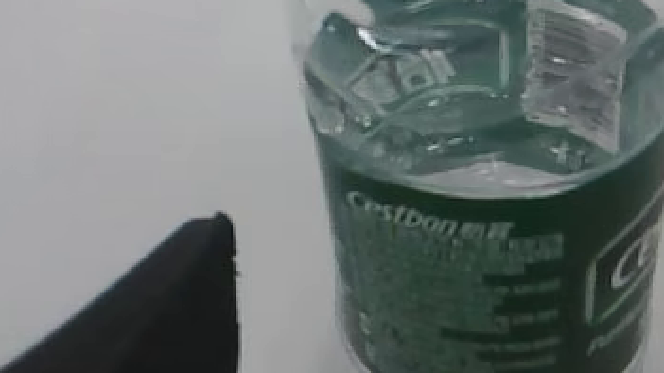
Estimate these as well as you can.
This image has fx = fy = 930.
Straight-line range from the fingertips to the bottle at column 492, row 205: 7 mm.
